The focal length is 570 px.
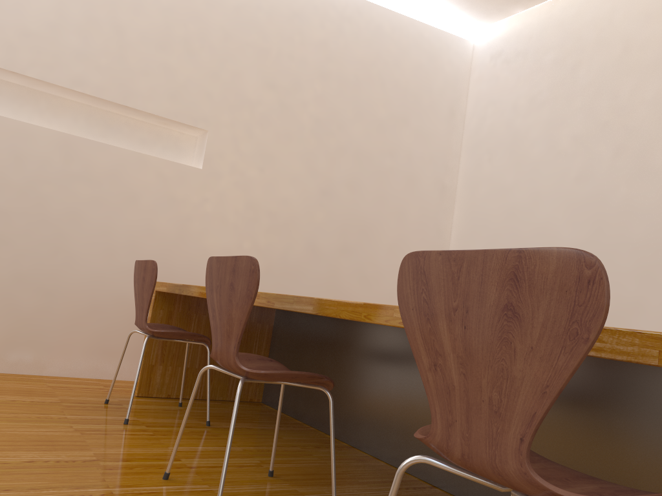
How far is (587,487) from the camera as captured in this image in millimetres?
853

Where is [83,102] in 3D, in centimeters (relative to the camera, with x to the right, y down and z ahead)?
(-153, -90, 355)

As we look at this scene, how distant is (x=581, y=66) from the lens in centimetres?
408

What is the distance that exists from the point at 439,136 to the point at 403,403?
3.04m

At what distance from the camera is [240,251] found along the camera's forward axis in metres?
3.87

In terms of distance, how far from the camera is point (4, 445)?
1.85 metres

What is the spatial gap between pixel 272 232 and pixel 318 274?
18.7 inches

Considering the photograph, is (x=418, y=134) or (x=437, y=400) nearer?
(x=437, y=400)

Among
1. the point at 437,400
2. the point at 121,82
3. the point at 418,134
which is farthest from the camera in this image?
the point at 418,134

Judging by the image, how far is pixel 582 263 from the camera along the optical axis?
69cm

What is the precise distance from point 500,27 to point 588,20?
2.92 feet

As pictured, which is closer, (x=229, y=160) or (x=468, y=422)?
(x=468, y=422)

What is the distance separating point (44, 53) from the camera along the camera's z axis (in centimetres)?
326

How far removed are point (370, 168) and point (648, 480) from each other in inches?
128

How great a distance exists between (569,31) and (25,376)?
168 inches

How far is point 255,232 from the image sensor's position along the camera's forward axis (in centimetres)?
393

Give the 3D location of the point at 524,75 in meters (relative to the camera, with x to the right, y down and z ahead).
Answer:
(1.53, -1.36, 4.52)

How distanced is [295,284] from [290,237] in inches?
13.1

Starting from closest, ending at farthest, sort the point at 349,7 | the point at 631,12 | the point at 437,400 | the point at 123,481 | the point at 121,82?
1. the point at 437,400
2. the point at 123,481
3. the point at 121,82
4. the point at 631,12
5. the point at 349,7

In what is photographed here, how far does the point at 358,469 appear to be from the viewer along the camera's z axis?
2.19 meters

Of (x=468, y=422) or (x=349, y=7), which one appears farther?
(x=349, y=7)

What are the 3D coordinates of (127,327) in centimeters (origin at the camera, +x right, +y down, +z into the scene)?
(-123, 48, 347)

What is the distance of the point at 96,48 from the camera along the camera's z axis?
3410mm
